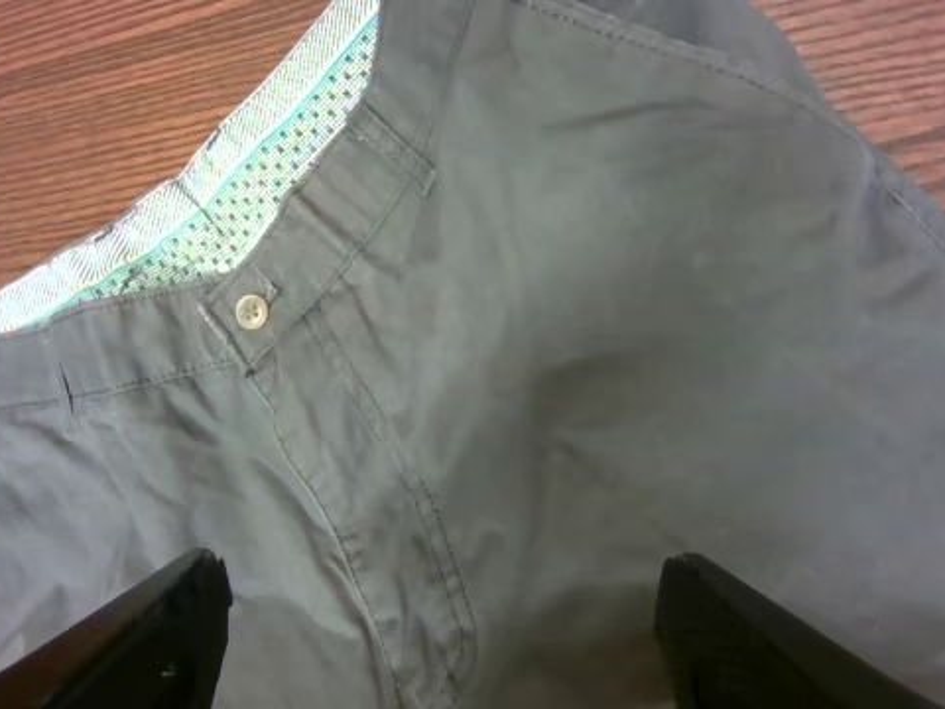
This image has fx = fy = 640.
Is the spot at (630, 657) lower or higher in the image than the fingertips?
lower

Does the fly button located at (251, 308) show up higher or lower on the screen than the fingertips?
higher

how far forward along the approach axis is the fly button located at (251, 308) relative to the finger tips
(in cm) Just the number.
18.5

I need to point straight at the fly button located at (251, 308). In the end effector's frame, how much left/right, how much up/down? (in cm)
left 8.3 and down 2.6

